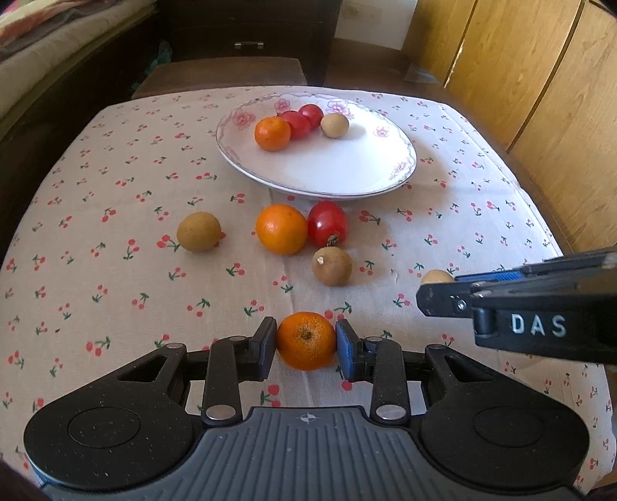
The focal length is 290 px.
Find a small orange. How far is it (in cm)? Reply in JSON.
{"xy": [306, 339], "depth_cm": 14.0}
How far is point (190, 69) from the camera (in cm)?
39.1
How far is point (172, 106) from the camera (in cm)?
31.8
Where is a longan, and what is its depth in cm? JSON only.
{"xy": [198, 232], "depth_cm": 18.1}
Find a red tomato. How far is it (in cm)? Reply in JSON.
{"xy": [328, 223], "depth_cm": 19.5}
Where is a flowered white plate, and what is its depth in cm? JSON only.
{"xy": [347, 177], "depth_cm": 25.4}
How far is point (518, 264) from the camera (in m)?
0.230
